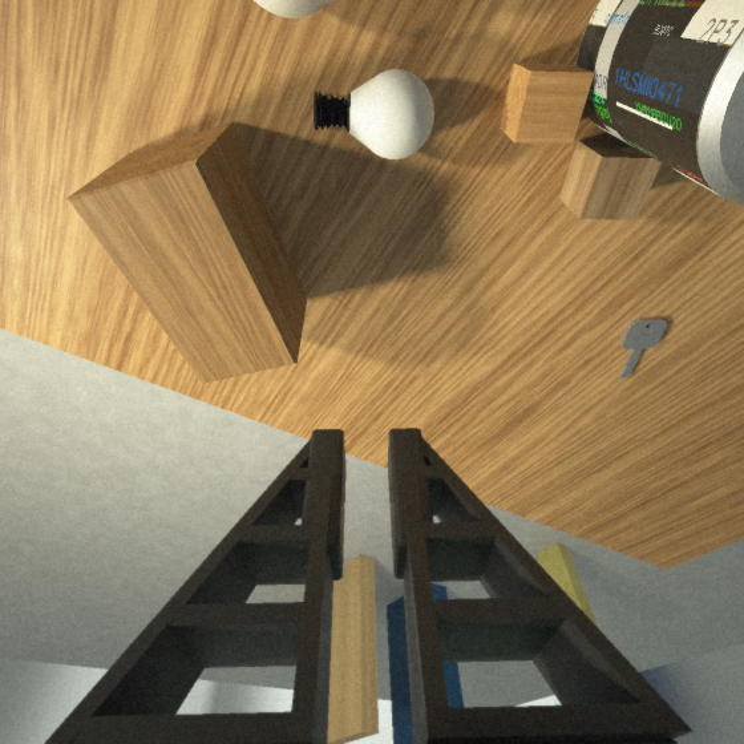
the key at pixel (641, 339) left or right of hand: right
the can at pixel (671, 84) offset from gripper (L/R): right 10.4 centimeters
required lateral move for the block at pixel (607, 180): right
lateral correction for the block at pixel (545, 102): right 8.4 centimeters
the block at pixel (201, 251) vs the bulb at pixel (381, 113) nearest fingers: the block
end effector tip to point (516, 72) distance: 20.0 centimeters
